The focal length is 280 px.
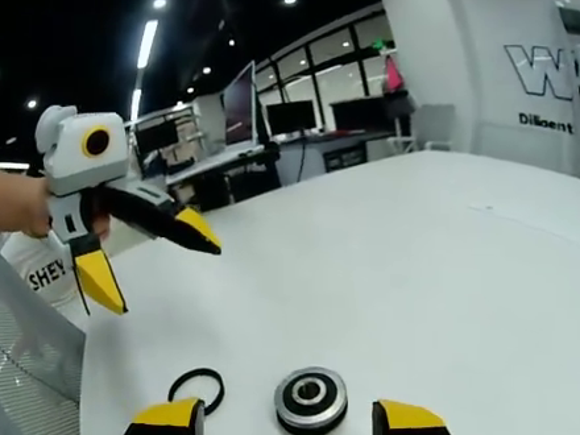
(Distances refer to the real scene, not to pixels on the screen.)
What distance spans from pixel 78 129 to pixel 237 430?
24.4cm

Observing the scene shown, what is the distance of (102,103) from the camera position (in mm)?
3588

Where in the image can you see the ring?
[195, 389]

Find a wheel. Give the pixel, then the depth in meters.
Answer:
(311, 401), 0.125 meters

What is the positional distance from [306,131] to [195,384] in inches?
109.66

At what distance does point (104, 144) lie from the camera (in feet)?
0.629

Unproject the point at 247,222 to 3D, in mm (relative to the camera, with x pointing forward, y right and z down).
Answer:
(504, -78, 8)

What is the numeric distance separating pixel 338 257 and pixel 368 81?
3683 mm

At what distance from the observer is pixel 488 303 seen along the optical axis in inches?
7.41

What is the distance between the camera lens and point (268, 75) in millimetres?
4657

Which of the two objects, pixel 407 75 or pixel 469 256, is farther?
pixel 407 75

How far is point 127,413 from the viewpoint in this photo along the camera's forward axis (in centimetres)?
14.2

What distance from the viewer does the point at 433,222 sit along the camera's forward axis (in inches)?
14.42

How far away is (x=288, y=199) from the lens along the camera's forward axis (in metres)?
0.602

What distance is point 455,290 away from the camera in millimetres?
217

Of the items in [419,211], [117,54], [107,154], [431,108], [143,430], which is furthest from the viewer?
[117,54]

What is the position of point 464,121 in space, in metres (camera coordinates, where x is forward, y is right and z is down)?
(1.800, 1.354, -0.815)

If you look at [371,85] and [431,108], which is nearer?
[431,108]

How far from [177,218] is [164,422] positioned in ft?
0.550
